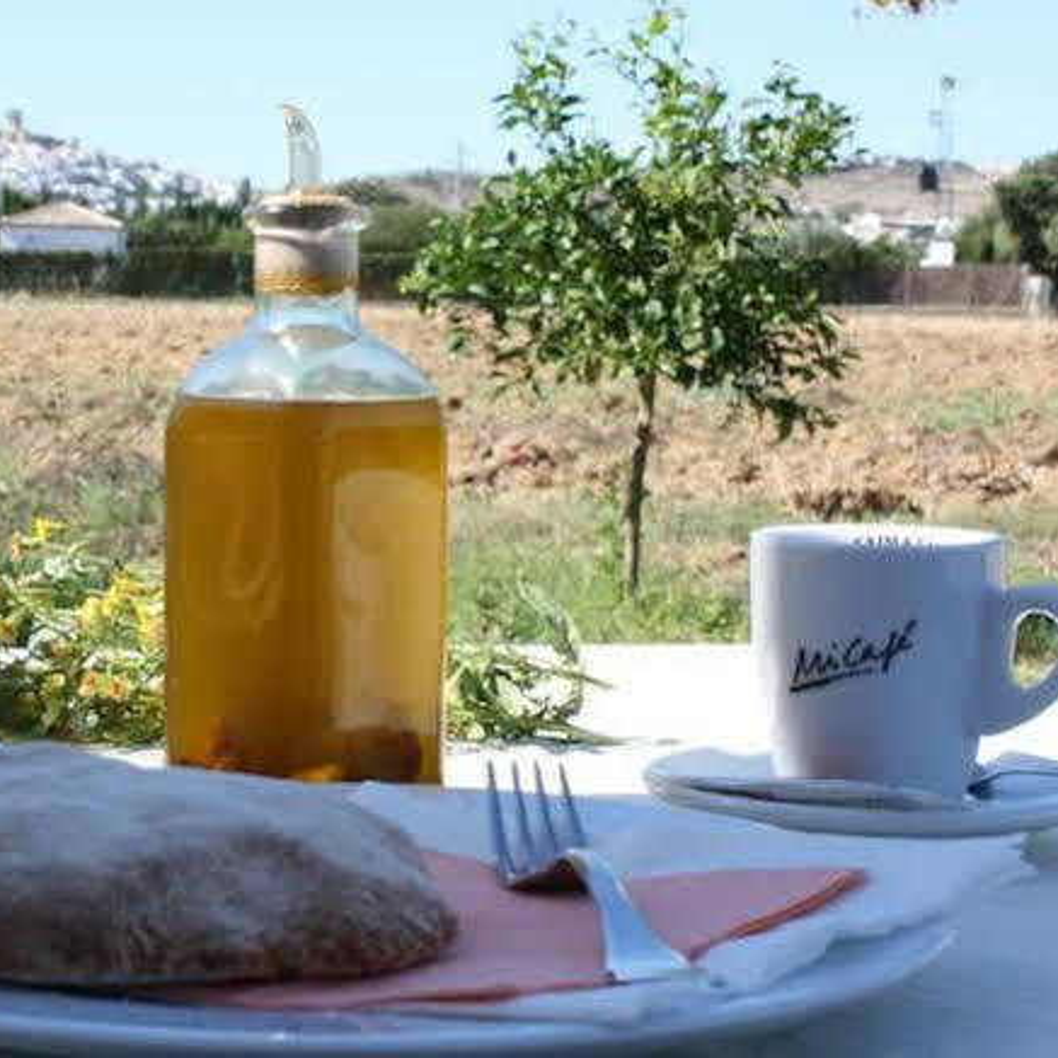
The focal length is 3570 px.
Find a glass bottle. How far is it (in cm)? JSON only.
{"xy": [306, 524], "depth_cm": 113.8}
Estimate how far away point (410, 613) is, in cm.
114.1
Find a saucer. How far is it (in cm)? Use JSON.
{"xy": [865, 797], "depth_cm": 113.0}
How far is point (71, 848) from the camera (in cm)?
89.1
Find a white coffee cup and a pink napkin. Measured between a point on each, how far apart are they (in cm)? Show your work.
White coffee cup: pixel (897, 650), depth: about 117.6 cm
Pink napkin: pixel (553, 935), depth: about 93.5 cm
Difference across the image: about 15.2 cm
Depth difference = 117.6 - 93.5 = 24.1 cm
Total distance = sqrt(difference across the image^2 + depth difference^2) = sqrt(15.2^2 + 24.1^2) = 28.5 cm
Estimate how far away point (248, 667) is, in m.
1.137
